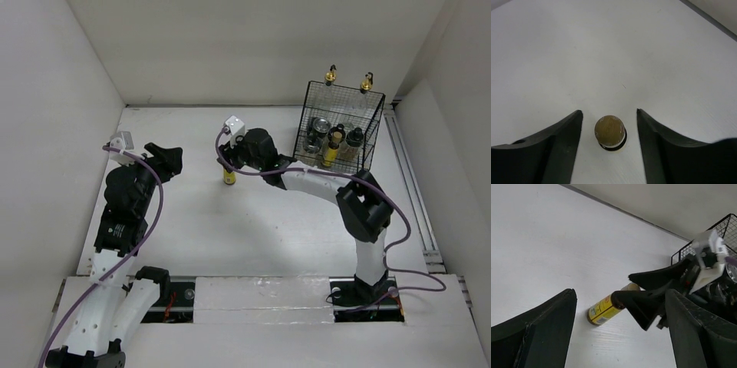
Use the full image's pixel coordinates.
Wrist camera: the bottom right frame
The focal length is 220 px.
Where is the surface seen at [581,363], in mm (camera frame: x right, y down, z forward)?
(-62, 165, 425)

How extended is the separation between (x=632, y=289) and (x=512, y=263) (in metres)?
0.24

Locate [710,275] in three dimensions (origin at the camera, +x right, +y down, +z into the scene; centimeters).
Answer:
(12.0, 0.0, 26.3)

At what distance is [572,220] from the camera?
0.57m

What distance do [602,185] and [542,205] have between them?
18.9cm

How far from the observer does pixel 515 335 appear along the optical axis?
7.6 cm

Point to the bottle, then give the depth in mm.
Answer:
(600, 310), 430 mm

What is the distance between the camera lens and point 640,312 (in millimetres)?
334

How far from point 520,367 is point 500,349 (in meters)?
0.01

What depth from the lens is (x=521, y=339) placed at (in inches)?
3.04

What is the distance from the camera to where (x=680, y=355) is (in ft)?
0.35

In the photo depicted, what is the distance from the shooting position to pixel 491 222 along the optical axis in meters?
0.45

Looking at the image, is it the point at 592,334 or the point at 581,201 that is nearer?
the point at 592,334

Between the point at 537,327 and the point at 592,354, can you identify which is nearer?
the point at 537,327

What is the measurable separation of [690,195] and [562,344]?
67.1 centimetres

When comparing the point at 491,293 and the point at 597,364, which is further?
the point at 597,364

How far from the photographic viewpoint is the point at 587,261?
53.8 centimetres

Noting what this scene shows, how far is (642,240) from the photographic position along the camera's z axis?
684mm
